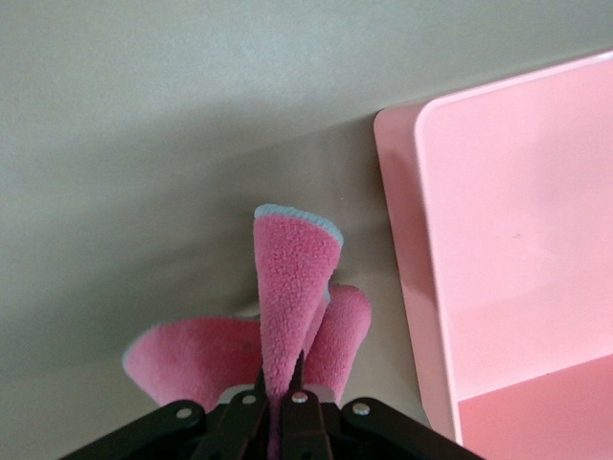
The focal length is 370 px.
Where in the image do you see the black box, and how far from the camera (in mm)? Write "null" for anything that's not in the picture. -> null
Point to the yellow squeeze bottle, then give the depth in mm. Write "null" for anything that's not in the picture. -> null
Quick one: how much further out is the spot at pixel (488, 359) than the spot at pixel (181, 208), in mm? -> 90 millimeters
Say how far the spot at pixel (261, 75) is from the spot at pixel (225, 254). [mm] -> 135 millimeters
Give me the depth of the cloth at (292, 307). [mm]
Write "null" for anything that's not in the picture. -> 146 millimeters
